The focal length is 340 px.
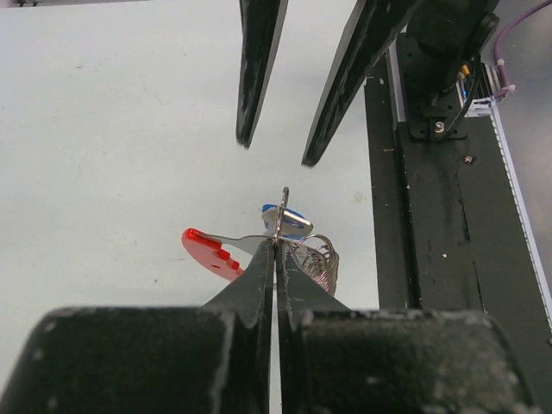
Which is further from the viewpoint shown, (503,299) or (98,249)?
(98,249)

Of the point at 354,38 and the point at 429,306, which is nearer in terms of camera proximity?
the point at 354,38

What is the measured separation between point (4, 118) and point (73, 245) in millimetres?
276

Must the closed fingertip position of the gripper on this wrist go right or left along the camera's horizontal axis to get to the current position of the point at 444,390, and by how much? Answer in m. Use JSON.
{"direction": "right", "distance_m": 0.017}

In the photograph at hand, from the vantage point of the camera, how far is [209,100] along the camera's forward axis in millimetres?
501

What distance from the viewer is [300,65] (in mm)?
513

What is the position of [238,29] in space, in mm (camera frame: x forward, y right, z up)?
(565, -68, 304)

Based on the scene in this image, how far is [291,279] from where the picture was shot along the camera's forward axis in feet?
0.33

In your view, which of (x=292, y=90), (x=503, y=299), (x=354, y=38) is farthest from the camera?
(x=292, y=90)

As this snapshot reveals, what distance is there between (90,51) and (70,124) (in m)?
0.16

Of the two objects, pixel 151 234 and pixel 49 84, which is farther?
pixel 49 84

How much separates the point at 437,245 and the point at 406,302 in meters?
0.07

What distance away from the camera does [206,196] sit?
0.43 metres

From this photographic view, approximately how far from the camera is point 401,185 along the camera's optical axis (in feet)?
1.37

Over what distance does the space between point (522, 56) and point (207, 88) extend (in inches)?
18.08

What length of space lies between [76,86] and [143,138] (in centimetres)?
17.6

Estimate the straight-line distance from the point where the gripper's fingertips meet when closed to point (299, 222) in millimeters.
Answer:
21

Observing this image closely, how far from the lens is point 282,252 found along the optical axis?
129mm

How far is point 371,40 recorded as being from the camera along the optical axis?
0.10m

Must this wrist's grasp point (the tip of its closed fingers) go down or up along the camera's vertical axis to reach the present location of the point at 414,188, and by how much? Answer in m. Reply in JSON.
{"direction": "up", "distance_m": 0.043}

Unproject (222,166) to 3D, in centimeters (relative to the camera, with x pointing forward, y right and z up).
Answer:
(44.7, -7.5, 5.7)

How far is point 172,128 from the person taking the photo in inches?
19.07

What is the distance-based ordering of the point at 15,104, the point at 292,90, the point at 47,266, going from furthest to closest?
the point at 15,104 > the point at 292,90 > the point at 47,266

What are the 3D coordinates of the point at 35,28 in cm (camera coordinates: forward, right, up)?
(61.6, -44.8, 33.5)

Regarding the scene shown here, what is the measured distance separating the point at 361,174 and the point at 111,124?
0.37 m

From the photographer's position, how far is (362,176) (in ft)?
1.38

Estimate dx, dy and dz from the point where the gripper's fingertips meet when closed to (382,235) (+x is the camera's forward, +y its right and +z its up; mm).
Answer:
(240, 122, -13)
